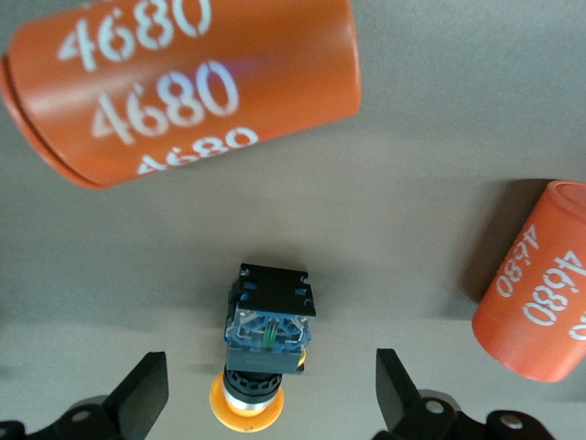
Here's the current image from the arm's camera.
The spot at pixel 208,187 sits 5.5 in from the camera.
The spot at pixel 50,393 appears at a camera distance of 7.8 in.
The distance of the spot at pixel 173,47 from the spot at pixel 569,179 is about 6.5 in.
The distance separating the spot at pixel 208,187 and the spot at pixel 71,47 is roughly 2.7 in.
